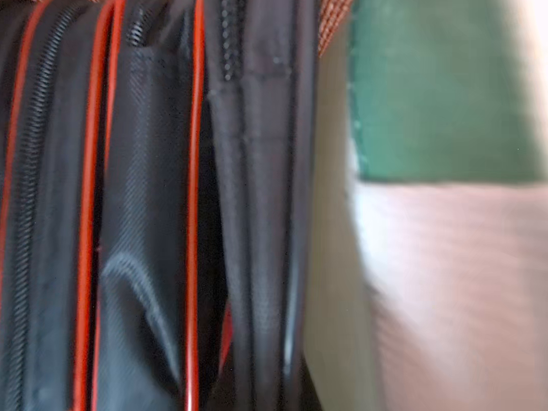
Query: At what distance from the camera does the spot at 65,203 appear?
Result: 8.6cm.
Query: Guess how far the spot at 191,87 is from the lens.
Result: 8.9cm.
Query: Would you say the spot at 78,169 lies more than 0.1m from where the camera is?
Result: No.
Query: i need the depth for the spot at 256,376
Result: 7.3cm.
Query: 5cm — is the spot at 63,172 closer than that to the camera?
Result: No.
